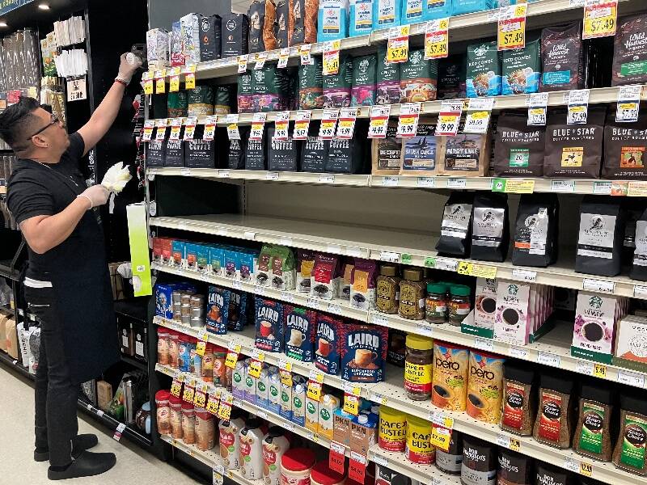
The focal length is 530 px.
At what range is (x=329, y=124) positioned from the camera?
7.72 ft

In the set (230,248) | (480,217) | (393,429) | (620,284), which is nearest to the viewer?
(620,284)

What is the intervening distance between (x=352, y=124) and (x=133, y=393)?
258 cm

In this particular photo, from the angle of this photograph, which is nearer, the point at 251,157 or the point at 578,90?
the point at 578,90

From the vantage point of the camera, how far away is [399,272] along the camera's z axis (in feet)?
7.82

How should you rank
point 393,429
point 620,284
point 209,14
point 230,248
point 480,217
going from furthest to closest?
1. point 209,14
2. point 230,248
3. point 393,429
4. point 480,217
5. point 620,284

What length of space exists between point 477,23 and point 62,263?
253 cm

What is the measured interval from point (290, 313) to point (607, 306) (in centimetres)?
150

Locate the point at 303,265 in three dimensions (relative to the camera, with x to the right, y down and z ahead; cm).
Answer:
(-10, 12, 267)

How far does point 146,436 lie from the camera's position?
3.54m

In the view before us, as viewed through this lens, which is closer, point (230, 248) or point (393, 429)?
point (393, 429)

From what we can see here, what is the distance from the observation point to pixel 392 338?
279 cm

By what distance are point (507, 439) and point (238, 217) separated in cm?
219

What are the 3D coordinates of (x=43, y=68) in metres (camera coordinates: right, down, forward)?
(-2.40, -1.49, 4.52)

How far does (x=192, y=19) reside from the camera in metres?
2.95

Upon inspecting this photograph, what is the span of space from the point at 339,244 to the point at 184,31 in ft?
5.22

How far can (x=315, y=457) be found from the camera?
292 centimetres

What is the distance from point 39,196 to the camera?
2818 millimetres

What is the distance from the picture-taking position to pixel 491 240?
1988 millimetres

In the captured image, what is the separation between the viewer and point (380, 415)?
241cm

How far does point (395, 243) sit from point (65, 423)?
224cm

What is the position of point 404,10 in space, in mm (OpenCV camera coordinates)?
(324, -922, 2104)

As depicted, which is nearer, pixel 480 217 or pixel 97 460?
pixel 480 217
